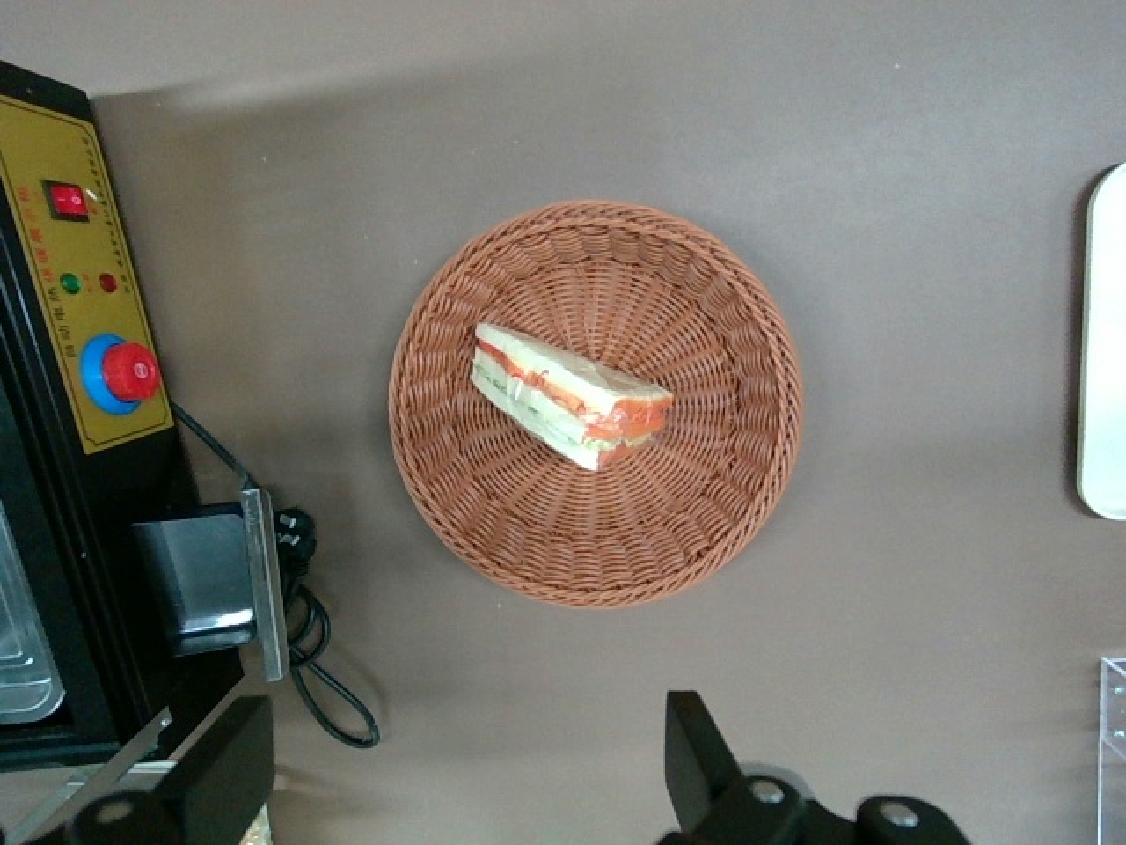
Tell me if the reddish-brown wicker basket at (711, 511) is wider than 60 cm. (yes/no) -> no
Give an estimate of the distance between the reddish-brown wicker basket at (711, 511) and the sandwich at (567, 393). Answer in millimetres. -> 167 mm
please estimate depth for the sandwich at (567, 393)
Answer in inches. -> 16.7 in
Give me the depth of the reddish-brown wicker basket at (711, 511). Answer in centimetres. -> 51.8 cm
